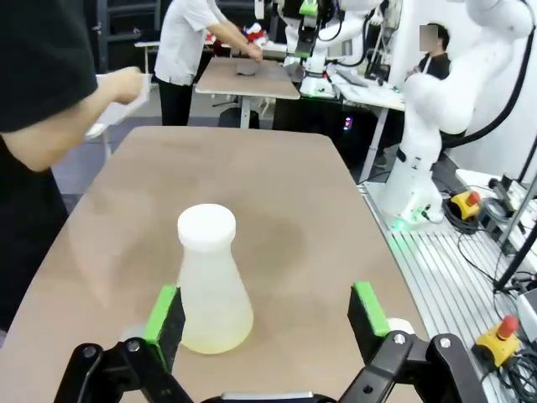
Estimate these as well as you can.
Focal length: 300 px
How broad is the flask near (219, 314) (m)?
0.061 m.
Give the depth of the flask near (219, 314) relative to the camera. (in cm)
29.2 cm.
